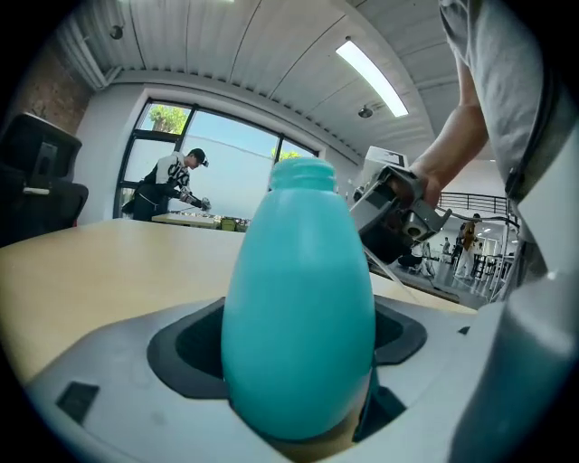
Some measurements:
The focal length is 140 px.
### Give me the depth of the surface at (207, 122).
1.77 metres

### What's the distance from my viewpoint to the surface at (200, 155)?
1.28 metres

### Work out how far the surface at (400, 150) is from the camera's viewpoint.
2.27 metres

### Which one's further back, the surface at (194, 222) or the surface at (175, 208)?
The surface at (175, 208)

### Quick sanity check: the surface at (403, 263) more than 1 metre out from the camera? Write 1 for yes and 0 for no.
1

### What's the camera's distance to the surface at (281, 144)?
2.51 metres

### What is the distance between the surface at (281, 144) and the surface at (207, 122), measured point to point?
1.46 metres

